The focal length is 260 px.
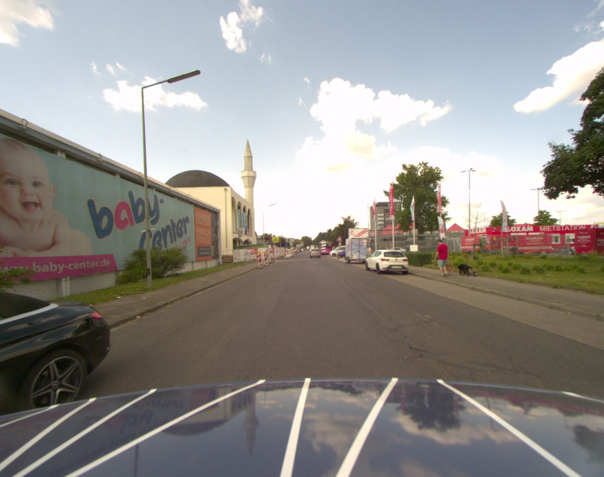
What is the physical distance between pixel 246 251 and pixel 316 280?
25162mm

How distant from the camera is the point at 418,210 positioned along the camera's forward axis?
57697mm

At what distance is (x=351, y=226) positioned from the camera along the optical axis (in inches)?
2619

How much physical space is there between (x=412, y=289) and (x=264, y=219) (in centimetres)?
3309

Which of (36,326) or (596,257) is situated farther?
(596,257)

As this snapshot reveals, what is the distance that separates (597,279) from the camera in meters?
10.2

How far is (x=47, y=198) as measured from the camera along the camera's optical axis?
12.3 metres

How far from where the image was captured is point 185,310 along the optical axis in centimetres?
777

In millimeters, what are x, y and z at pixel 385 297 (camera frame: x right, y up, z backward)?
(2762, -1961, -8288)

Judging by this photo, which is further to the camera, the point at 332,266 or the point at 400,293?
the point at 332,266

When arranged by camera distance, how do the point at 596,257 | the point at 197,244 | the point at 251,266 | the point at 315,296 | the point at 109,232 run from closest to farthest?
the point at 315,296 < the point at 109,232 < the point at 596,257 < the point at 251,266 < the point at 197,244

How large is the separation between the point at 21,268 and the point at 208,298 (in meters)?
8.48

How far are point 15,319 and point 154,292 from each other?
29.1 ft

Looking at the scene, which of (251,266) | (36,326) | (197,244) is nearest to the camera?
(36,326)

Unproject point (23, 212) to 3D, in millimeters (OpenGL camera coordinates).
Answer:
(-11817, 1060, -11311)

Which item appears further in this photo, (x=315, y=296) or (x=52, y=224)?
(x=52, y=224)

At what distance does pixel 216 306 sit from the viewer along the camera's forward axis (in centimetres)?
800

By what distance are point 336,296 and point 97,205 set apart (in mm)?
14967

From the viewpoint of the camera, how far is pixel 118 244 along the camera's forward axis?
16.6 meters

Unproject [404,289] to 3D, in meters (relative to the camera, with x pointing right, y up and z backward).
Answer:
(4.17, -2.06, -10.21)

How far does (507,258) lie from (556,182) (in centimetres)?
1028

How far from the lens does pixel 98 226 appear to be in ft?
49.6

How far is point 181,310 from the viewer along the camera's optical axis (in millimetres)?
7832
